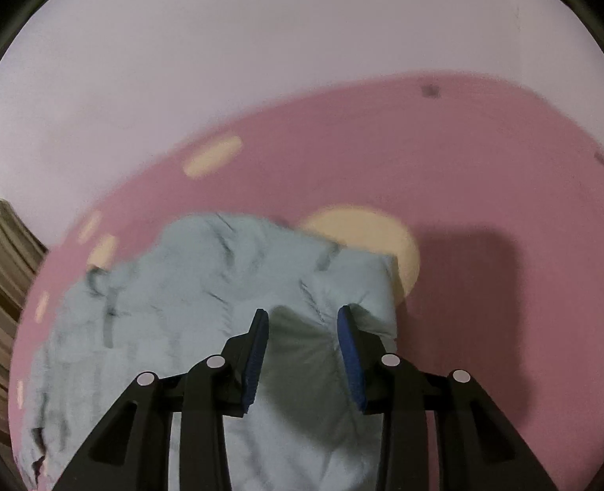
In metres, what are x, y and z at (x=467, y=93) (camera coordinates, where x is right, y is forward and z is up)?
(0.288, 0.286, 0.271)

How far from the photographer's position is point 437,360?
104 mm

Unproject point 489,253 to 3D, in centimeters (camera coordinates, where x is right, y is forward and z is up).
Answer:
(13.1, 13.1, -0.4)

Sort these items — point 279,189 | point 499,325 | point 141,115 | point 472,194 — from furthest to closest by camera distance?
1. point 141,115
2. point 279,189
3. point 472,194
4. point 499,325

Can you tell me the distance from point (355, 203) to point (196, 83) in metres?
0.442

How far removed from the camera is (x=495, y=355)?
0.306ft

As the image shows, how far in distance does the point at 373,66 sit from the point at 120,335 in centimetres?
59.3

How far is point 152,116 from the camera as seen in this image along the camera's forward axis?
16.23 inches

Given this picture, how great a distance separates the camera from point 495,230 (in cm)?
14.0

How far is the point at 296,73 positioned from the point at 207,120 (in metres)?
0.213

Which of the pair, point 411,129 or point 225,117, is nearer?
point 411,129

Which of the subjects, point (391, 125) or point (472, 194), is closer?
point (472, 194)

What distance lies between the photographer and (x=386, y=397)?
0.193 feet

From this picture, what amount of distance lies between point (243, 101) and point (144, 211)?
0.299 m

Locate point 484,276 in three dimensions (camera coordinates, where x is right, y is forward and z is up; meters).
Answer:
(0.119, 0.124, -0.018)

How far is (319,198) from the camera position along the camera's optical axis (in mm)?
211

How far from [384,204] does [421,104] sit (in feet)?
0.746

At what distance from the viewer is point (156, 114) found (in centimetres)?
41.1

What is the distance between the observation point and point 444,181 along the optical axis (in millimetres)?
184

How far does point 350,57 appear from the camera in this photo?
0.375 meters

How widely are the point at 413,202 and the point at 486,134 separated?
0.174 meters

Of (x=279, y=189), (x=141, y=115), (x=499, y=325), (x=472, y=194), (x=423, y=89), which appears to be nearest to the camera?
(x=499, y=325)

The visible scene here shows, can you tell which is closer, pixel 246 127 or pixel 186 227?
pixel 186 227
